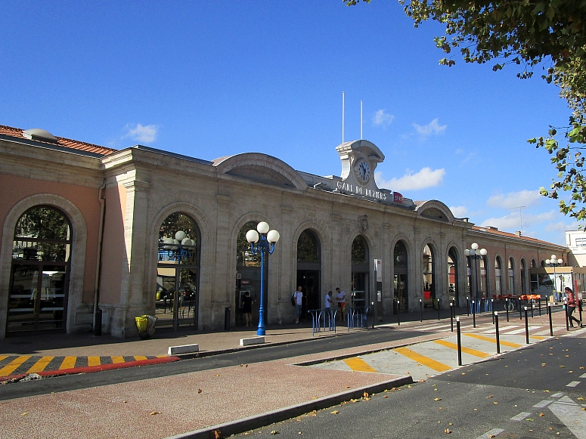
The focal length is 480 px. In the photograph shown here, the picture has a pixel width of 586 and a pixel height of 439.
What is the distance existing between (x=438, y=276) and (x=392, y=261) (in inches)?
272

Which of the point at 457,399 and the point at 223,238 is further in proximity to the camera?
the point at 223,238

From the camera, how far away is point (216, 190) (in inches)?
819

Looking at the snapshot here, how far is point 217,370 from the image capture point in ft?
35.4

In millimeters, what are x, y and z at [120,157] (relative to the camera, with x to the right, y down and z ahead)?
(-6444, -2318, 17997)

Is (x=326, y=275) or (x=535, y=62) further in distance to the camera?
(x=326, y=275)

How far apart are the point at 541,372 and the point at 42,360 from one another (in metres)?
11.9

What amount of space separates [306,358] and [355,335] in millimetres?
6343

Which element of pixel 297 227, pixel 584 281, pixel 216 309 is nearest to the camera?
pixel 216 309

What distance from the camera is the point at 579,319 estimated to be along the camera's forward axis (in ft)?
77.1

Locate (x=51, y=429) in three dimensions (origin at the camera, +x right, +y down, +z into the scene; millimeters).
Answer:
(-3006, 2620, 6010)

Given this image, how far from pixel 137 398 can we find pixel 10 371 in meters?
4.65

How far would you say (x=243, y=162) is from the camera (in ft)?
71.3

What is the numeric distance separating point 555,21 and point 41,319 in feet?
57.7

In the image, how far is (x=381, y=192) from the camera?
3133 cm

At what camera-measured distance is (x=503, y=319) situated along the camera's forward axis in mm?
25721

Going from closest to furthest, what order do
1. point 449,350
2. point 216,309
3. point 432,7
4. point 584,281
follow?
point 432,7, point 449,350, point 216,309, point 584,281

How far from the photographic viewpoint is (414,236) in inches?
1303

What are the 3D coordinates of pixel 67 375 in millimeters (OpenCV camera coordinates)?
(-4879, 3389, 10440)

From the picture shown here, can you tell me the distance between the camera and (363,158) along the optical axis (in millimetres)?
29784

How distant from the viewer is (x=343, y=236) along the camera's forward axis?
2712cm

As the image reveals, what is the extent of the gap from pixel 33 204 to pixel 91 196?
223cm
